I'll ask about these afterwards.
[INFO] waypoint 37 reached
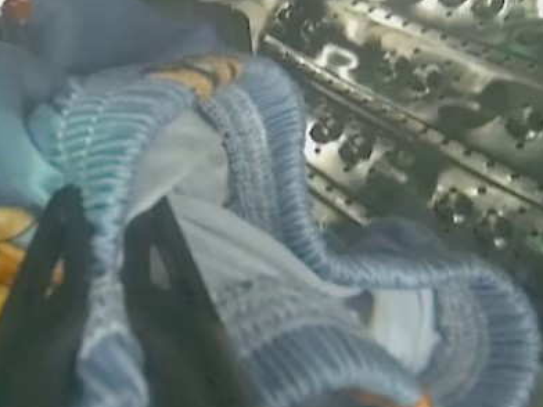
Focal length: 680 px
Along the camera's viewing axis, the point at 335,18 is 34.6cm out.
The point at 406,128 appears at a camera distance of 30.3cm.
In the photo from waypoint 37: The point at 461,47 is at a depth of 31.1cm.
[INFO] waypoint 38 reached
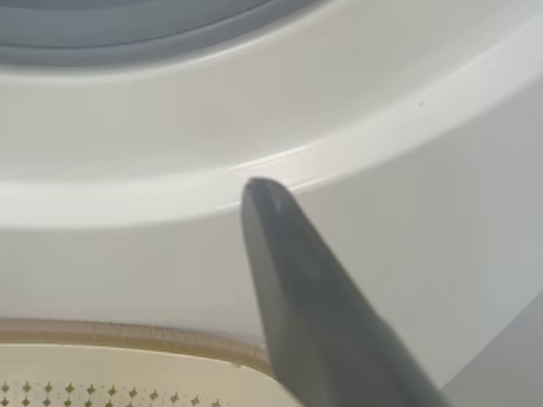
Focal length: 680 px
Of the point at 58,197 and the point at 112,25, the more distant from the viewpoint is the point at 58,197.
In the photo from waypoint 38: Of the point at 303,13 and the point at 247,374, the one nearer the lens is the point at 303,13.
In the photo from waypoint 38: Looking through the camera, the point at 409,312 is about 42.7cm away.
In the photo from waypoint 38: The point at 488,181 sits 33.7cm from the camera.
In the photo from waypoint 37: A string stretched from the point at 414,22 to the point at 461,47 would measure 2.7cm.
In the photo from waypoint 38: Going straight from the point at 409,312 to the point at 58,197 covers 22.2cm.
